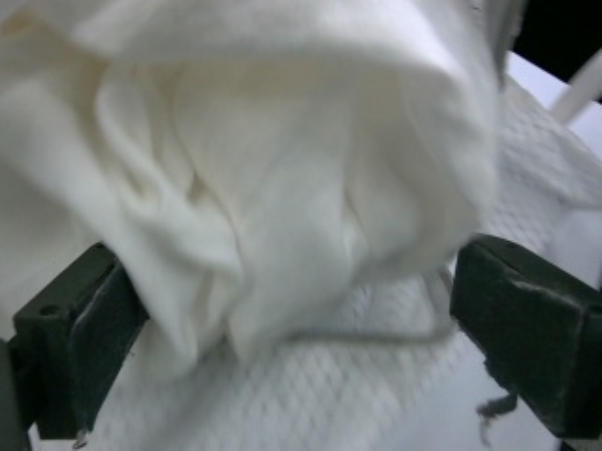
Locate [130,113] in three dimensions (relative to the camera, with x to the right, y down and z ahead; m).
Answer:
(-0.036, -0.024, 0.083)

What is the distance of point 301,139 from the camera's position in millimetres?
87

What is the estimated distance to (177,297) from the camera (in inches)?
3.53

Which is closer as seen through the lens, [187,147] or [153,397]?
[187,147]

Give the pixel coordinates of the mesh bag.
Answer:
(358, 386)

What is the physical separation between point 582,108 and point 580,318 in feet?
0.923

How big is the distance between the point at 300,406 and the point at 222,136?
0.112m

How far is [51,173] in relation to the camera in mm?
83

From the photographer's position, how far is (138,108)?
0.273 feet

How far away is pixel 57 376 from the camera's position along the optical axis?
0.063 metres

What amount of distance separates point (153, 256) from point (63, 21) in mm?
52

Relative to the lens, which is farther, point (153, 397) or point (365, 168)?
point (153, 397)

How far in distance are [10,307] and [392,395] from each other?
0.139 meters

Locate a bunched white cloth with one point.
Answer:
[247, 170]

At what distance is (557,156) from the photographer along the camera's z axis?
0.843 feet

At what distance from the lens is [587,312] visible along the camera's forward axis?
0.066m

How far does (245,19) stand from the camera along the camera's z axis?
0.076 m

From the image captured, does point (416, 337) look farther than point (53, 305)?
Yes

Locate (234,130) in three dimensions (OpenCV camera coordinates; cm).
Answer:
(-1.4, -2.0, 8.5)
